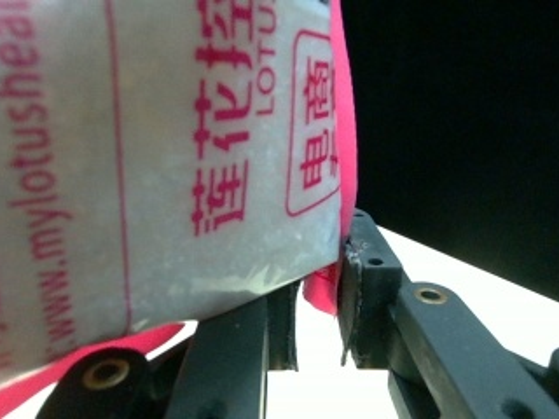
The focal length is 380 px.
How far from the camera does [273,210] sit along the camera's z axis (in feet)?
0.212

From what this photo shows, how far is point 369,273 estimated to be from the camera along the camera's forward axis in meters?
0.073

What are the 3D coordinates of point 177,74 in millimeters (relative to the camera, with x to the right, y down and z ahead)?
(-12, -16, 46)

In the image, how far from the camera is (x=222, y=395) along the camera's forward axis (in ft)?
0.164

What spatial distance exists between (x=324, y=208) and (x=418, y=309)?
25 millimetres

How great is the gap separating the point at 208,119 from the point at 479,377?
0.167 ft

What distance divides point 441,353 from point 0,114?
2.49 inches

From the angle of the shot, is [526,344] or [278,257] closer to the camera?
[278,257]

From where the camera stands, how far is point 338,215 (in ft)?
0.256

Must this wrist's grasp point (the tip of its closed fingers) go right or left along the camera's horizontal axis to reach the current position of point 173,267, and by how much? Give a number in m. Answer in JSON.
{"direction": "left", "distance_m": 0.026}

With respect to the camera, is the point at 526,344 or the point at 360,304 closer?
the point at 360,304

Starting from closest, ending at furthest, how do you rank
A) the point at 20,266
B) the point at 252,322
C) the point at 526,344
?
1. the point at 20,266
2. the point at 252,322
3. the point at 526,344

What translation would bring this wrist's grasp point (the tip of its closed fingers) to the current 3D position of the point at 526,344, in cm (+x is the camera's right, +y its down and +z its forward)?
(14.2, 7.5, 11.7)

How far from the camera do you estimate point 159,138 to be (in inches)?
1.89

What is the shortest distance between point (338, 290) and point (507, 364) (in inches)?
1.52

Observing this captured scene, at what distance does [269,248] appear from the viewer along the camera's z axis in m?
0.068

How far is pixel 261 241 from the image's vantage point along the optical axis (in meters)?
0.066

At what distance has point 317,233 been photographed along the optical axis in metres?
0.074

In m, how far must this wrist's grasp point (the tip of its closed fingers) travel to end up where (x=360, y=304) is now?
0.040

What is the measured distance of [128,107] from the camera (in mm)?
44

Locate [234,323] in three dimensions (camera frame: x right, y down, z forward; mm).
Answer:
(-8, 19, 64)

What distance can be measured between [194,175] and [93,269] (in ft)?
0.060

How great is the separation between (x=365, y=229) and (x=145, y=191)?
58 mm

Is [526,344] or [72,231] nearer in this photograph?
[72,231]

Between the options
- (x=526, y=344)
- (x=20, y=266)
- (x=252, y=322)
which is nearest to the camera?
(x=20, y=266)

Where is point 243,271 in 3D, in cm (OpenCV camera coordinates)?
(-0.6, 1.1, 6.6)

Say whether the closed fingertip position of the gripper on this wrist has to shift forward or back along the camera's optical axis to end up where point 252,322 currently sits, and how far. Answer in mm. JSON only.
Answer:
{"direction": "back", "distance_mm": 49}
